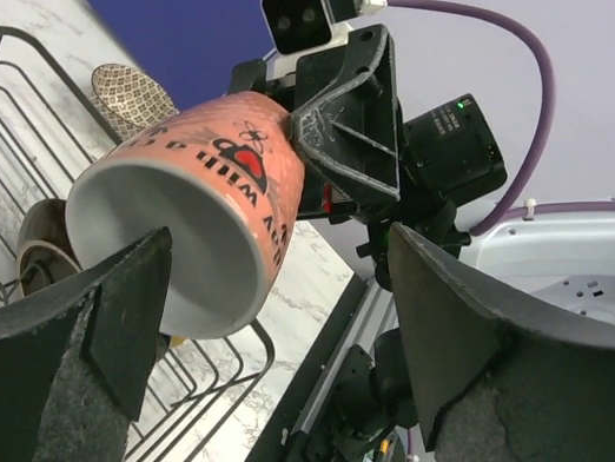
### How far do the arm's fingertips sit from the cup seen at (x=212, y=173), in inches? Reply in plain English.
1.5 inches in a straight line.

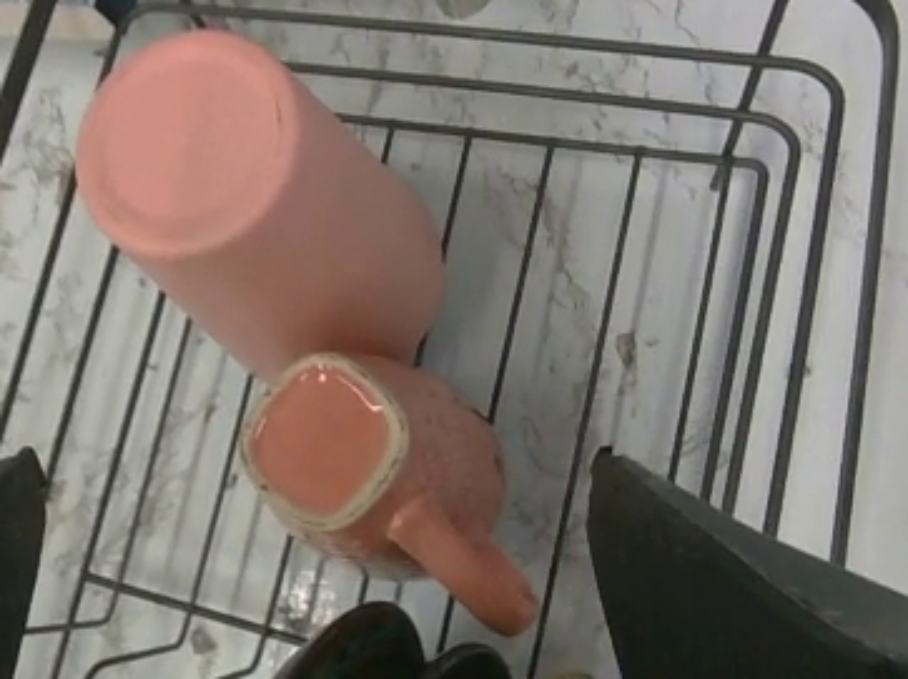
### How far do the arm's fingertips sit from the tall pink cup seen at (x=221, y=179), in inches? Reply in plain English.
4.2 inches in a straight line.

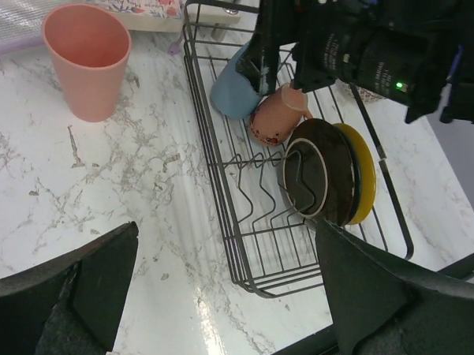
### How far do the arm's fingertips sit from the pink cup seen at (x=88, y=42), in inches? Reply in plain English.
13.4 inches in a straight line.

